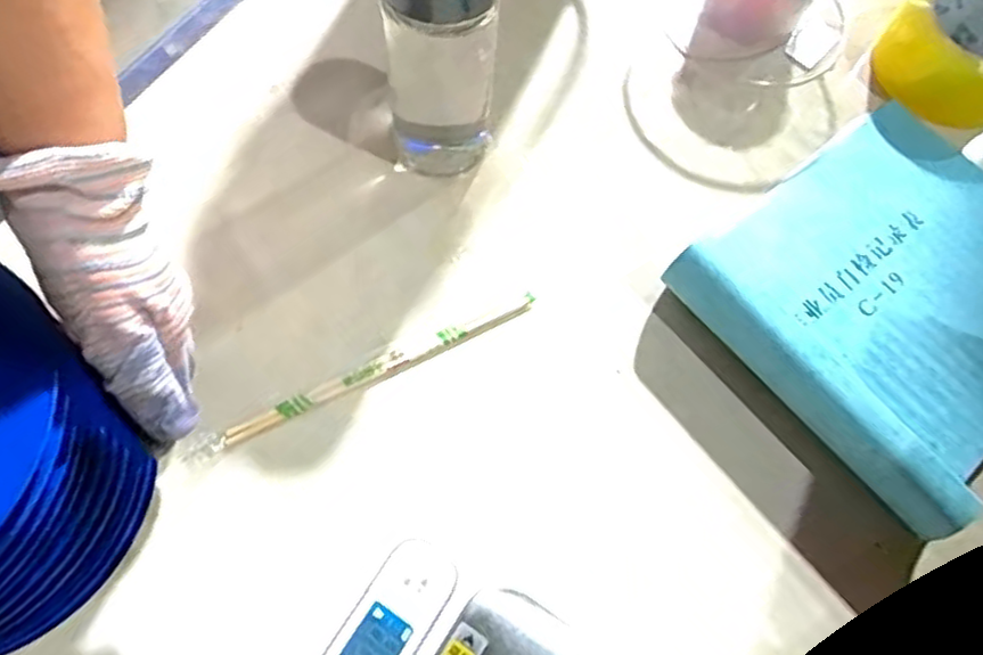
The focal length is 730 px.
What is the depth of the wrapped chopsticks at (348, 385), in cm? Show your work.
Edges: (171, 462), (533, 295)
Real size ≈ 23.6 cm
Size in the image = √((533 − 171)² + (462 − 295)²) = 399 px
Depth = focal length × real size ÷ size in the image = 730 × 23.6 ÷ 399 = 43.2 cm
